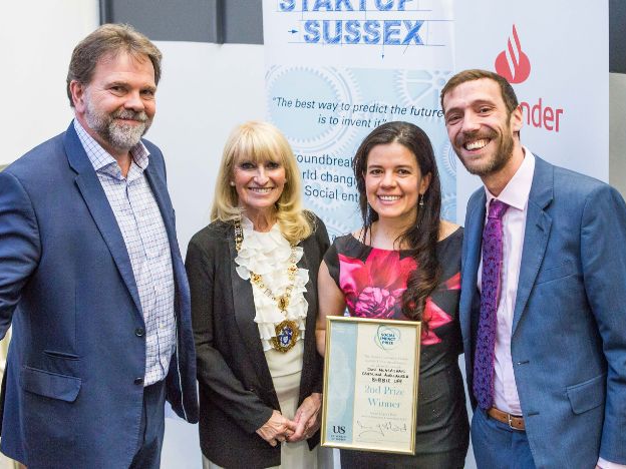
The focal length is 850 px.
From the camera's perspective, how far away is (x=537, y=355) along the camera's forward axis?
2.55 m

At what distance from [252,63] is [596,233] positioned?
2425mm

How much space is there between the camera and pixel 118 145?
273 cm

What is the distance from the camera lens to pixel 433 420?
2.84 m

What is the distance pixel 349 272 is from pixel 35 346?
105 centimetres

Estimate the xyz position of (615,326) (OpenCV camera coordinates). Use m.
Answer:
(0.86, 0.26, 2.44)

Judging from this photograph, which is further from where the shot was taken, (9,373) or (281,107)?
(281,107)

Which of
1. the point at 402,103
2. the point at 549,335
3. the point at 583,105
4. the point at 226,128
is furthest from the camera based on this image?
the point at 226,128

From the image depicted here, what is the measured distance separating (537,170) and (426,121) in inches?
43.4

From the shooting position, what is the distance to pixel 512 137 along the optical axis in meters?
2.60

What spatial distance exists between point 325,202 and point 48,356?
63.7 inches

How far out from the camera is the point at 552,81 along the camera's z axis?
3110 mm

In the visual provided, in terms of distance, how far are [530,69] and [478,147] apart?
2.44 feet

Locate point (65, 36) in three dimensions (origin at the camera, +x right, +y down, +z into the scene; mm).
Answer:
(-1382, -1107, 4754)

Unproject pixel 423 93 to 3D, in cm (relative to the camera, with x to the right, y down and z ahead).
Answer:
(47, -59, 360)

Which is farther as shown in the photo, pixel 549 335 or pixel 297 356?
pixel 297 356

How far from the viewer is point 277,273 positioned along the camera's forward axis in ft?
10.1

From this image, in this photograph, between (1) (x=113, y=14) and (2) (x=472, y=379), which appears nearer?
(2) (x=472, y=379)

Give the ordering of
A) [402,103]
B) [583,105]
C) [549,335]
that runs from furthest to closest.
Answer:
[402,103] > [583,105] > [549,335]

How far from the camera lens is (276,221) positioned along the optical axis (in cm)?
315

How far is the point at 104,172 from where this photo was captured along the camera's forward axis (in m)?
2.74

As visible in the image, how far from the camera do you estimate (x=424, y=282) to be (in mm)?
2809

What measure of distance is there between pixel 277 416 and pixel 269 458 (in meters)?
0.18
